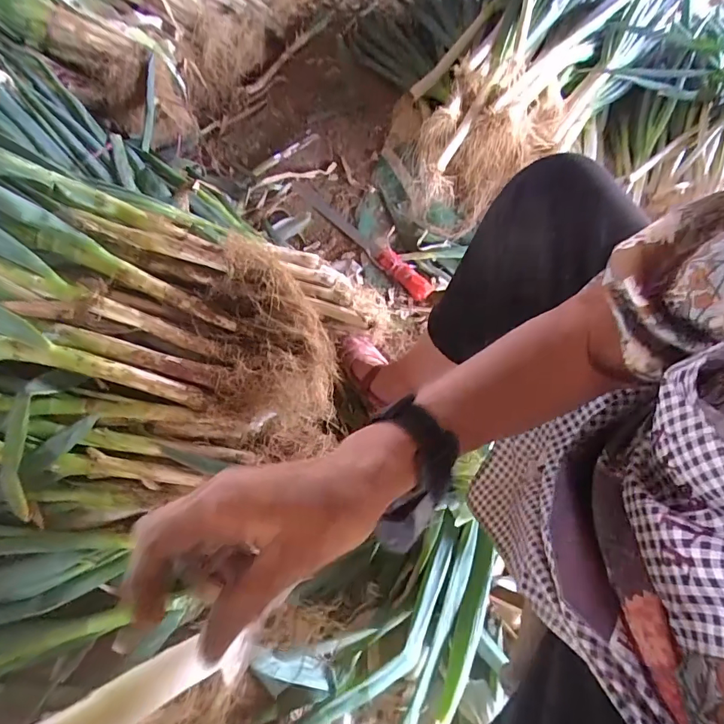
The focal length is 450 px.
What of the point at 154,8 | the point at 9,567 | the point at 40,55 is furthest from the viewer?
the point at 154,8

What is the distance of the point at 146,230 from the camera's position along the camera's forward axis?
673mm

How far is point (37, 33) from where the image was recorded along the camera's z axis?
0.96m

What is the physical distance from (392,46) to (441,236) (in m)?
0.67

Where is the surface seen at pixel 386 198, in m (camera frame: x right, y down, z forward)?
(0.062, -0.408, 1.124)

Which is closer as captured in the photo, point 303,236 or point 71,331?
point 71,331

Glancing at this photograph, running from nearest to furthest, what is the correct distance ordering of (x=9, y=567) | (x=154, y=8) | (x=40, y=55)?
(x=9, y=567) < (x=40, y=55) < (x=154, y=8)

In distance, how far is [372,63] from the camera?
4.545ft

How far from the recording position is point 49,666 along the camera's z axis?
621 mm

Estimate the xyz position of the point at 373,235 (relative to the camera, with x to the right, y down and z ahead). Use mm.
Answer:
(28, -325, 1157)

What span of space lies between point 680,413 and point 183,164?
3.371ft

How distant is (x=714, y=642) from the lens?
22.6 centimetres

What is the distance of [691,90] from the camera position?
118.4cm

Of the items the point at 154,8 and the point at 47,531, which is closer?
the point at 47,531

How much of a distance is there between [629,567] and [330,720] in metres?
0.48

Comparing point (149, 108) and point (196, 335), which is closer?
point (196, 335)

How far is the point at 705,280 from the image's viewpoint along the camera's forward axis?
267 mm

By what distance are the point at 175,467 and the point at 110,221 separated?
365 mm

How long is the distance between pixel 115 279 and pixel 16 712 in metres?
0.59

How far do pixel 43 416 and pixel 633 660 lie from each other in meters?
0.66

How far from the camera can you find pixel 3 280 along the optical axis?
0.57m

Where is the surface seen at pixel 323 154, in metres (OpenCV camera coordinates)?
(-0.098, -0.530, 1.148)

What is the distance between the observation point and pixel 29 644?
0.61m
